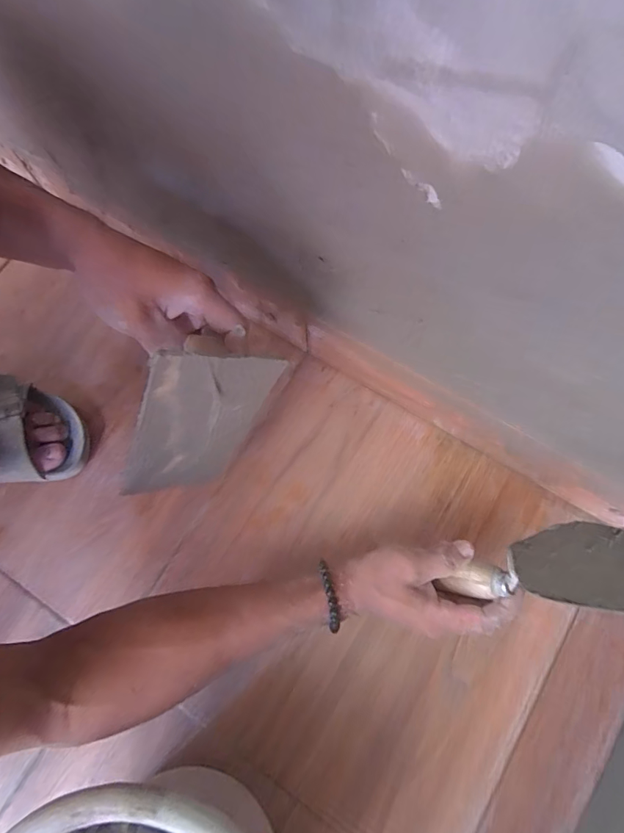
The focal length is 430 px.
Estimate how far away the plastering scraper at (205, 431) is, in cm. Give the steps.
Opposite edges: (122, 493), (288, 363)
Physical span ≈ 16.2 cm
Span in pixels = sqrt((288 - 122)^2 + (493 - 363)^2) = 211 px
Depth = focal length * physical span / span in pixels = 430 * 16.2 / 211 = 33.0 cm
